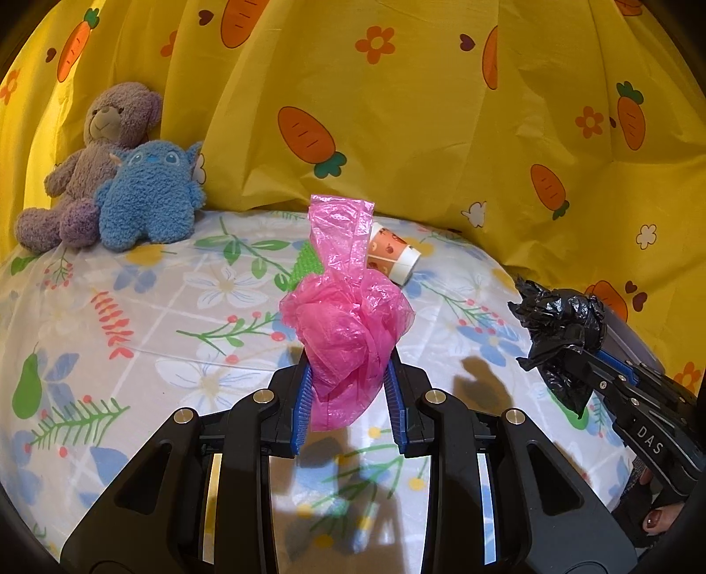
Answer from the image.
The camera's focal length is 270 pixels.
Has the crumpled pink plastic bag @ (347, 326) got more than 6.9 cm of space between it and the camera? yes
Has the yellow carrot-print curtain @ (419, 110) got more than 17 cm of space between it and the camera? yes
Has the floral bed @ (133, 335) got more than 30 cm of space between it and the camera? no
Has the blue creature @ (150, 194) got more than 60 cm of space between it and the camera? no
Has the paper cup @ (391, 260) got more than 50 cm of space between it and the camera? no
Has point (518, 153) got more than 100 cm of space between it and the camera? no
